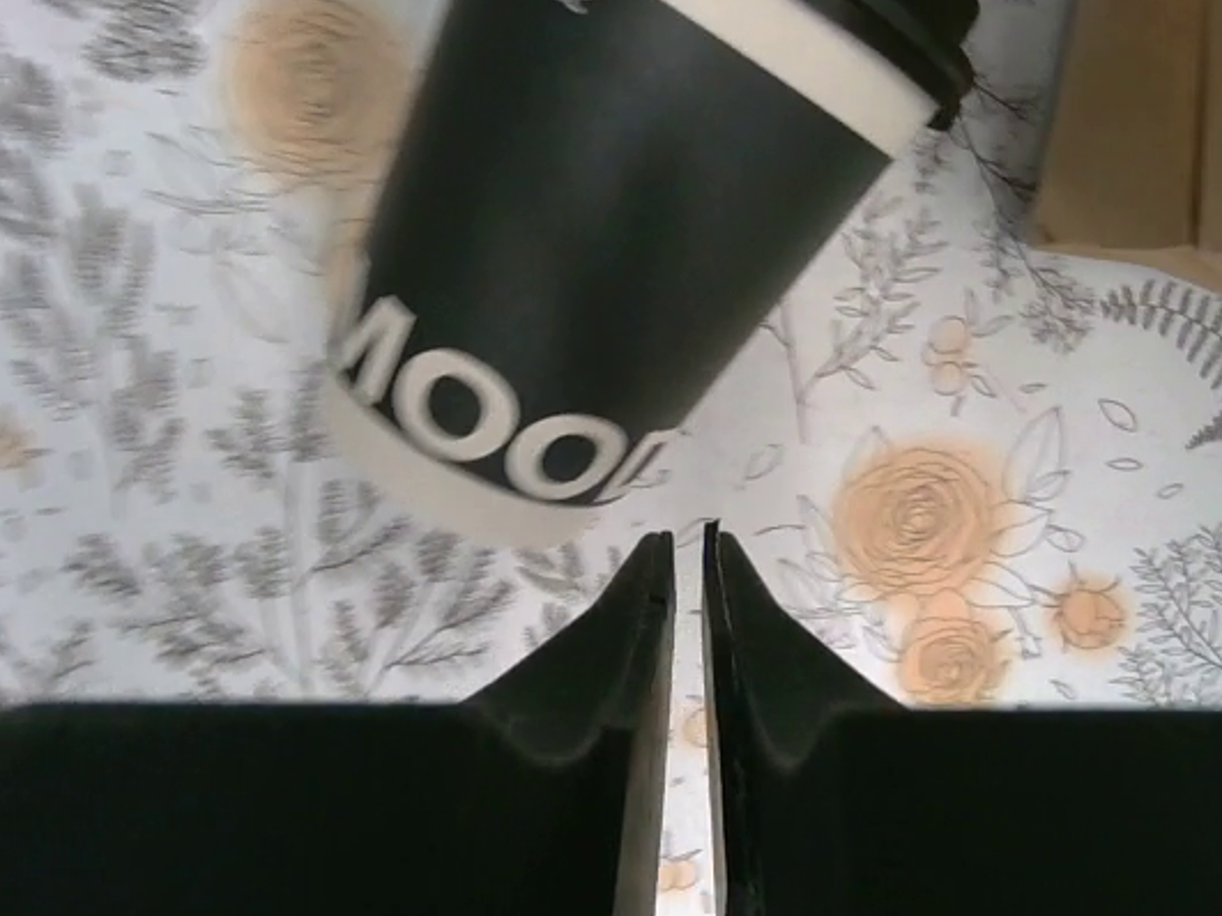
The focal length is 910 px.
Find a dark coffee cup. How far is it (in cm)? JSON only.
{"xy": [682, 67], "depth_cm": 11.9}
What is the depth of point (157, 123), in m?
0.193
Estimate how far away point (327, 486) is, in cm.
21.6
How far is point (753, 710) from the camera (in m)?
0.079
